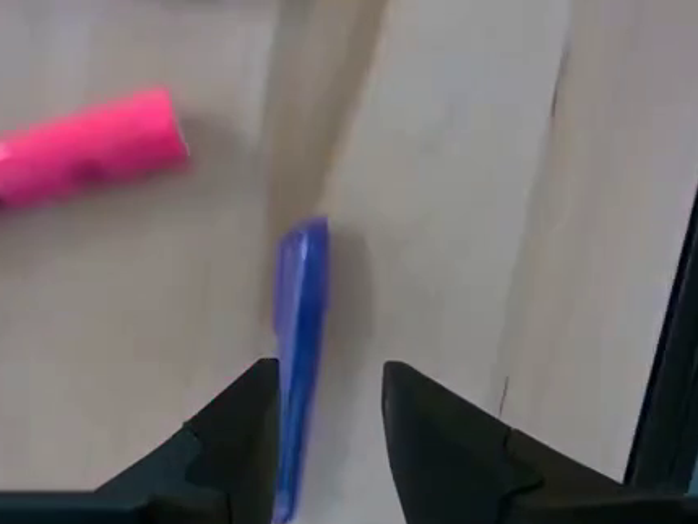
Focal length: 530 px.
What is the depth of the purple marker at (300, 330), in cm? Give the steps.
Real span ≈ 8.4 cm
Endpoints: (295, 514), (303, 223)
Apparent span = √((303 - 295)² + (514 - 223)²) = 291 px
Distance from the camera = focal length × real span / apparent span = 530 × 8.4 / 291 = 15.3 cm
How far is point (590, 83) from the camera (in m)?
0.147
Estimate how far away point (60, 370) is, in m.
0.147
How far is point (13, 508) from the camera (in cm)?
3.4
